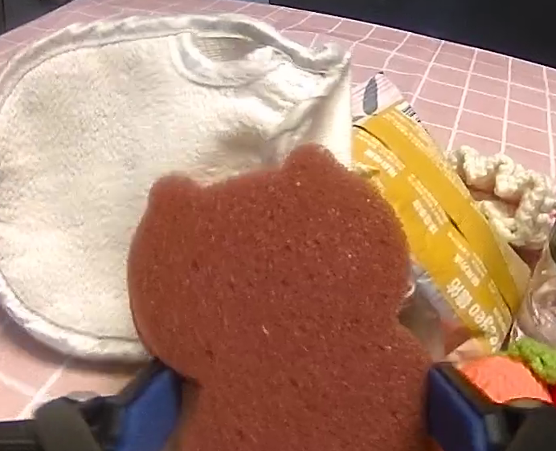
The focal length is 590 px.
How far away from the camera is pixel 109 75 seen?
224 millimetres

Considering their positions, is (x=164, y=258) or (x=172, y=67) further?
(x=172, y=67)

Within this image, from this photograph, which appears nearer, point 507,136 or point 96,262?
point 96,262

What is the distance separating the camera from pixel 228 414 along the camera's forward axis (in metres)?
0.13

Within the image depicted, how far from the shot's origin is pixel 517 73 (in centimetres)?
56.1

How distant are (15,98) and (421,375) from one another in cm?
18.3

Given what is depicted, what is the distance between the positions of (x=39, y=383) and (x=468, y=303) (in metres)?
0.17

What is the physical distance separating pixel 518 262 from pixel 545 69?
16.46 inches

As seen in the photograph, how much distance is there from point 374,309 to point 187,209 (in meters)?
0.05

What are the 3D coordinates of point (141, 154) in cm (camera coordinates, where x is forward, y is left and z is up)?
(22.2, 5.2, 2.7)

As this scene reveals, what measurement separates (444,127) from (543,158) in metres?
0.08

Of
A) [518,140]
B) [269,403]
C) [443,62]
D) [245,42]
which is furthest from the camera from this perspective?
[443,62]

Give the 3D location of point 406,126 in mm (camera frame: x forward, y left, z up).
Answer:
(246, -54, 41)

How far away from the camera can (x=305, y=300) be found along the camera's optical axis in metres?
0.14

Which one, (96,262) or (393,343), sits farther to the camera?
(96,262)

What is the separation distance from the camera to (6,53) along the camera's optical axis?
527 mm

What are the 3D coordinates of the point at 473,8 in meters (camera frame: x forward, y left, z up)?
(0.644, -0.225, 0.253)

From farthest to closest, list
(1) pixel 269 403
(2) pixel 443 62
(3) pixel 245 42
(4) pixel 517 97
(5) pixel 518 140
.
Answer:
(2) pixel 443 62
(4) pixel 517 97
(5) pixel 518 140
(3) pixel 245 42
(1) pixel 269 403

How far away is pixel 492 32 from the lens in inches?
25.33

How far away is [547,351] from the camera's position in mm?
191

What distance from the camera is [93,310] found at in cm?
22.2

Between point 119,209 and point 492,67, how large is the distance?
467mm

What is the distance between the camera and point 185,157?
217 millimetres
